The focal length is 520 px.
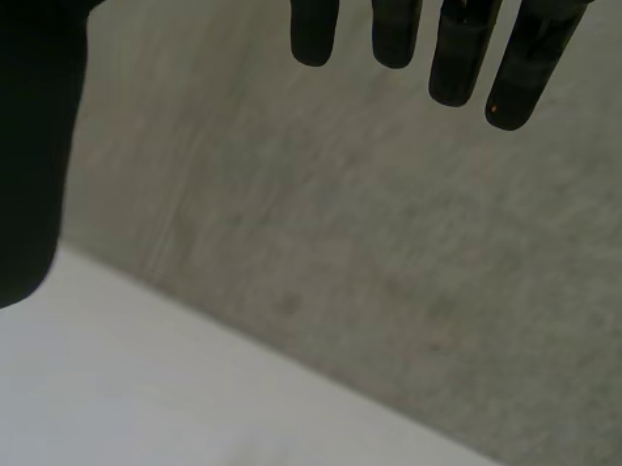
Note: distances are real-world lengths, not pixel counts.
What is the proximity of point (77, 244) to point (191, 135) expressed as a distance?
244 mm

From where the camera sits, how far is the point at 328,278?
2.312 feet

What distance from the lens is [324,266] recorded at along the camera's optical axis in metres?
0.70

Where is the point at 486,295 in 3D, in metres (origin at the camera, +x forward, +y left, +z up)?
(0.672, -0.226, -0.081)

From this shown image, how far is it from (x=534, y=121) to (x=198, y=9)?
457mm

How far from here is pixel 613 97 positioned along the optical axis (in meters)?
0.62

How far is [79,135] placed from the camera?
74.4 centimetres

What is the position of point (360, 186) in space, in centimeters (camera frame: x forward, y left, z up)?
(68.3, -6.5, 6.1)

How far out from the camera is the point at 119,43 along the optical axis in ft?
2.35

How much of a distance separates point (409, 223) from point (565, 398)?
304 mm

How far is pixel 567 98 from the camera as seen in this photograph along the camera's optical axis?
0.62 metres

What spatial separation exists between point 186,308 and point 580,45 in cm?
60.7

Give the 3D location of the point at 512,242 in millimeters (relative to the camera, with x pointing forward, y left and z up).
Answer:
(658, -254, -13)

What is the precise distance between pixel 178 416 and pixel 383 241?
13.43 inches

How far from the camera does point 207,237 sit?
28.66 inches

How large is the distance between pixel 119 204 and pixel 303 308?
0.31 metres

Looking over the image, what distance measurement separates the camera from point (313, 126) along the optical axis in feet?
2.24

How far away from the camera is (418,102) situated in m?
0.66
